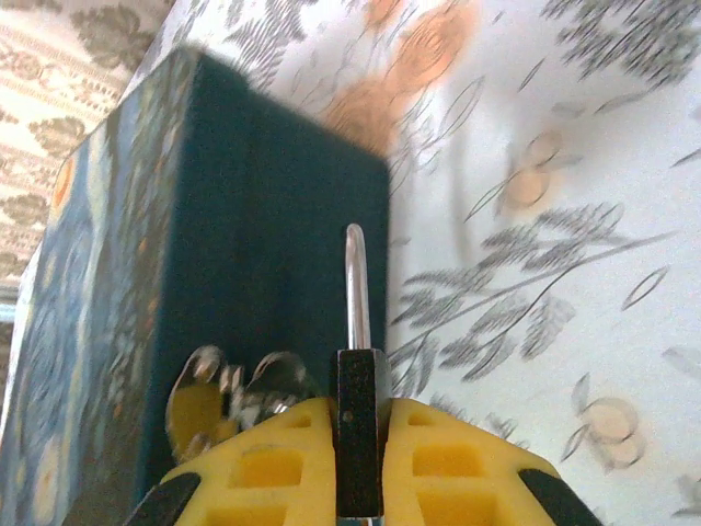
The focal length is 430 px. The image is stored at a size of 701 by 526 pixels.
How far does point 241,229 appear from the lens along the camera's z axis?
10.7 cm

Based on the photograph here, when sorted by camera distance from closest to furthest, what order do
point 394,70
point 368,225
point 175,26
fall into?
1. point 368,225
2. point 394,70
3. point 175,26

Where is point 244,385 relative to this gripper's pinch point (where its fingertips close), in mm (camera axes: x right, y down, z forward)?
(-26, -7, 5)

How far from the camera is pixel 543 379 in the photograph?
0.103 metres

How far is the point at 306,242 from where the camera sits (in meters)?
0.122

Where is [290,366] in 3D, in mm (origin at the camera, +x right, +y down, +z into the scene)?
(-16, 27, 111)

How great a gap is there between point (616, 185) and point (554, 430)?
0.059 meters

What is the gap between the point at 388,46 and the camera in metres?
0.165

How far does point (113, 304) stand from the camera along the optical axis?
10.9cm

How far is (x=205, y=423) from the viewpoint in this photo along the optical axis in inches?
3.59

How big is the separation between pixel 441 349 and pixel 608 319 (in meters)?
0.044

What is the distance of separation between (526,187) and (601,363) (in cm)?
4.8

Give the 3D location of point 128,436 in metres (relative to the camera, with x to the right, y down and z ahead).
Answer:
(-0.047, 0.037, 0.089)

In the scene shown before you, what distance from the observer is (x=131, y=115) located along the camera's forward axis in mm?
125

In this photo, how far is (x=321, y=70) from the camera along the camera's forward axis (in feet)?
0.632

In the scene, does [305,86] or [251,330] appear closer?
[251,330]

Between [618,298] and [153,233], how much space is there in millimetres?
107

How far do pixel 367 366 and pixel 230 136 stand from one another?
6.6cm

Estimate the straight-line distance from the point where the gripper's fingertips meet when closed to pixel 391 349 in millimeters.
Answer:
45

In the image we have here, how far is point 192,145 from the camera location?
3.91 inches

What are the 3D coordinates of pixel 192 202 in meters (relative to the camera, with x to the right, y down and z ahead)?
(-0.037, -0.014, 0.098)

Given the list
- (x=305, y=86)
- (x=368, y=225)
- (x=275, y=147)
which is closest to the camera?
(x=275, y=147)

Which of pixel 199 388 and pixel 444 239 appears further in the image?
pixel 444 239

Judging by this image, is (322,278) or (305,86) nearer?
(322,278)

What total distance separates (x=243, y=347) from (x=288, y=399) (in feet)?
0.063

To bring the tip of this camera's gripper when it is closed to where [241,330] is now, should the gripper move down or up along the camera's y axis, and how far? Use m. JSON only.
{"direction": "up", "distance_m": 0.019}

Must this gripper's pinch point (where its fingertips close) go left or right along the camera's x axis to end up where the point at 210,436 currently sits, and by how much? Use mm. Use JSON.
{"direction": "left", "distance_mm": 32}
